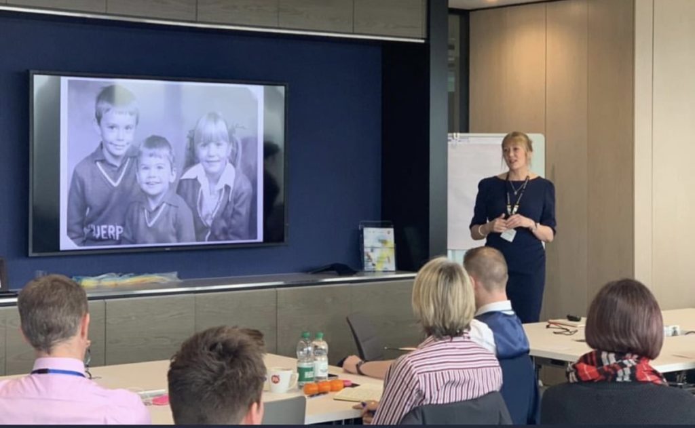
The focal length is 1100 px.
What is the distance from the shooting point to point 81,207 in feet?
22.6

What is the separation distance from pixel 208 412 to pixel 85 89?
4952mm

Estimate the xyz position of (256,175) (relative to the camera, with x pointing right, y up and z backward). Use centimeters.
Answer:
(-63, 27, -763)

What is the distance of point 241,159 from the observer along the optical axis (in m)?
7.55

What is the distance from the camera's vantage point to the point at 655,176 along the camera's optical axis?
27.5ft

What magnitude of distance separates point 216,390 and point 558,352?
9.71ft

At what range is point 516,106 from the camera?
9109mm

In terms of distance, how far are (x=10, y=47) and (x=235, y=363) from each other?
16.2ft

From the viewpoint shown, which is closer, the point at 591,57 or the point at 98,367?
the point at 98,367

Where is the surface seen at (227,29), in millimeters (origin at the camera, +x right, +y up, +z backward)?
(-781, 1203, -7199)

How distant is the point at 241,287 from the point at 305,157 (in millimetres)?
1314

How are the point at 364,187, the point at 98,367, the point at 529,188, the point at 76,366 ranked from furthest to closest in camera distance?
the point at 364,187 → the point at 529,188 → the point at 98,367 → the point at 76,366

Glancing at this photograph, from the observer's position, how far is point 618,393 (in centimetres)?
334

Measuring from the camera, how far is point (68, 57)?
689cm

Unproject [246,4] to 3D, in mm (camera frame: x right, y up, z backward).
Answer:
(-654, 1362, -7172)

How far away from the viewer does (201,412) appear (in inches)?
88.1

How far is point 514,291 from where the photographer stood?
714cm

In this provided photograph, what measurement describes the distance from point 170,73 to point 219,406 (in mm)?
5373

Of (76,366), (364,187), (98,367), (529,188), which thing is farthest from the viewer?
(364,187)

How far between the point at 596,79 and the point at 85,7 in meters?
4.00

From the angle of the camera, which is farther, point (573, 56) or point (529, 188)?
point (573, 56)

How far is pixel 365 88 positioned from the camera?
27.3ft

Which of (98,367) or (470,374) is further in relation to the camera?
(98,367)
